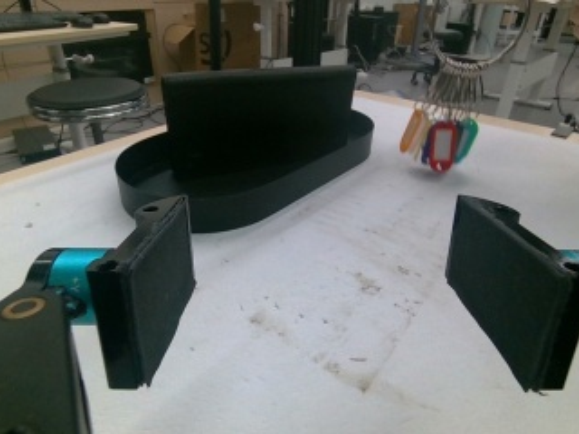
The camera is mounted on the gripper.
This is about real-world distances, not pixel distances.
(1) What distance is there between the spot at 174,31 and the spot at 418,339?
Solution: ~112 inches
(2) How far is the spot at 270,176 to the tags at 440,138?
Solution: ~7 inches
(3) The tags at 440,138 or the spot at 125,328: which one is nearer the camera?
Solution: The spot at 125,328
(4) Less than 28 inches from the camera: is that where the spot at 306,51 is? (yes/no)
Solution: No
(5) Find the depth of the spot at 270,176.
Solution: ~15 inches
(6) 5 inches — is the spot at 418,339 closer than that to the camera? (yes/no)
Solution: No
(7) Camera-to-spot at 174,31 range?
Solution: ~102 inches
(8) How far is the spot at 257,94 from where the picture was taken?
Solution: ~14 inches
